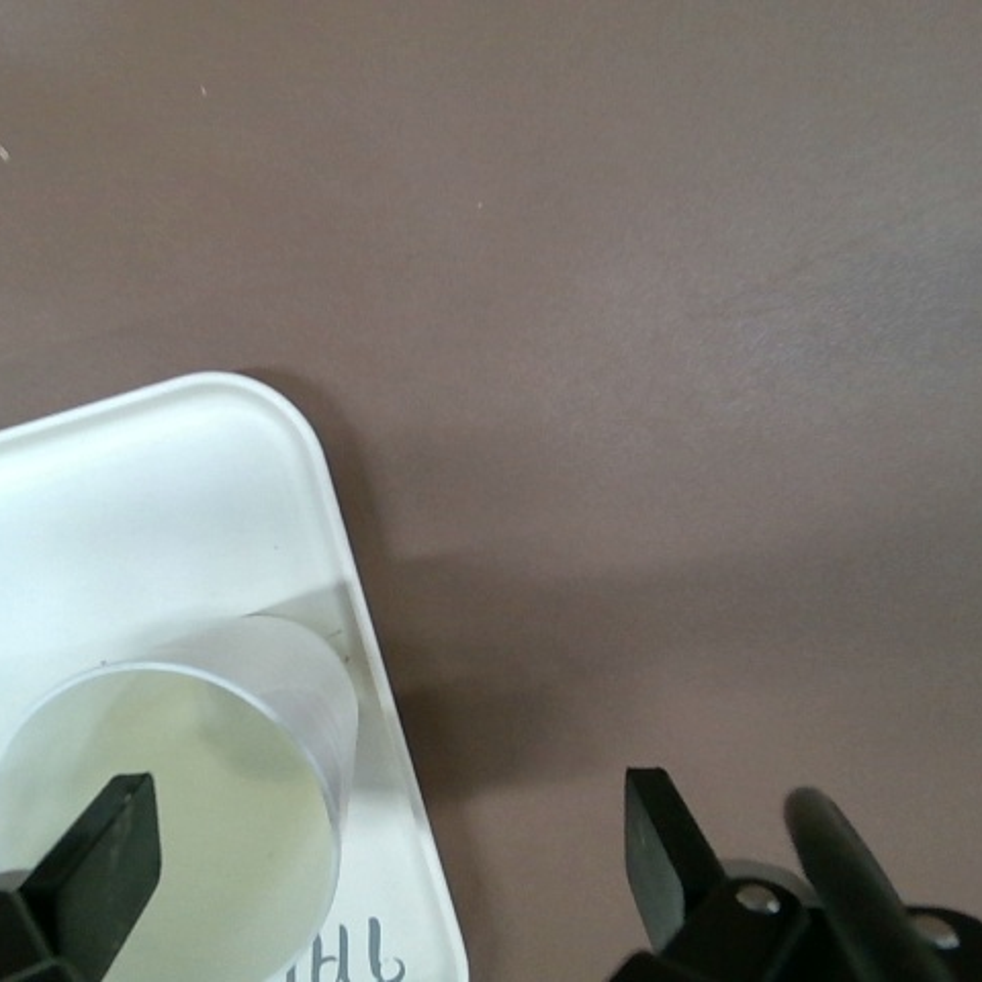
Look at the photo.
Question: lateral delta fingertips to the cup
[inches] Answer in JSON. Positive means right.
Answer: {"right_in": -1.3}

Question: Would the gripper still be short of the cup after advancing 0.3 in in the direction it points? Answer in JSON.
Answer: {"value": true}

Question: To aim straight at the cup, how far up or down in the tool frame should the gripper travel, in inches? Answer in JSON. Count down as positive.
Answer: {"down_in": 1.6}

